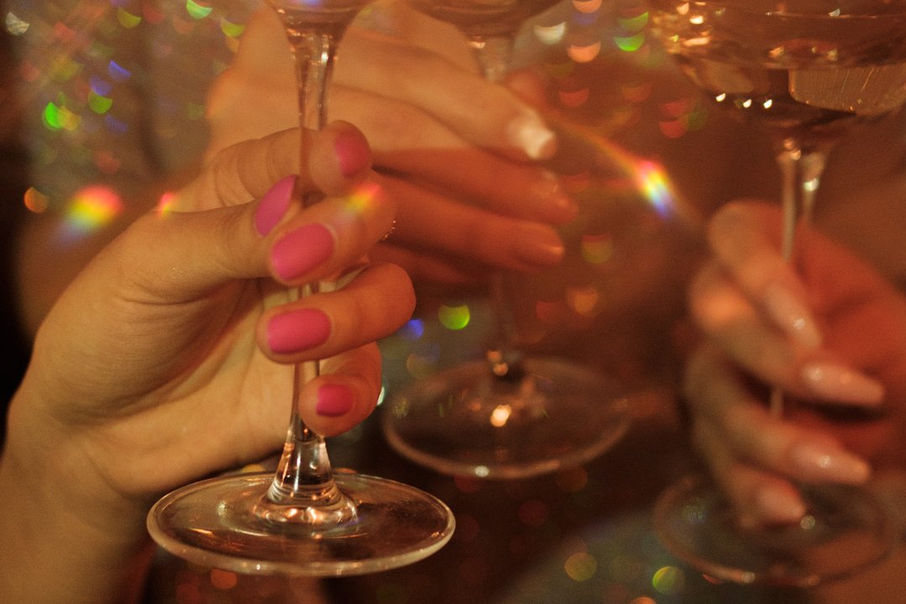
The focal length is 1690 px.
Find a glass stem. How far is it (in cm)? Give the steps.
Location: (308, 447)
Edges: (304, 517), (313, 31)
Apparent size = √((313 − 304)² + (517 − 31)²) = 486 px
True size ≈ 10.7 cm
Distance from the camera = focal length × true size / apparent size = 1690 × 10.7 / 486 = 37.2 cm
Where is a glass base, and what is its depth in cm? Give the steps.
Location: (301, 528)
Edges: (146, 525), (451, 528)
Apparent size = √((451 − 146)² + (528 − 525)²) = 305 px
True size ≈ 6.5 cm
Distance from the camera = focal length × true size / apparent size = 1690 × 6.5 / 305 = 36.0 cm
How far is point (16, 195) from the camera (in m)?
0.56
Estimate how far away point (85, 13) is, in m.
0.56
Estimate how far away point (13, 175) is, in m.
0.56
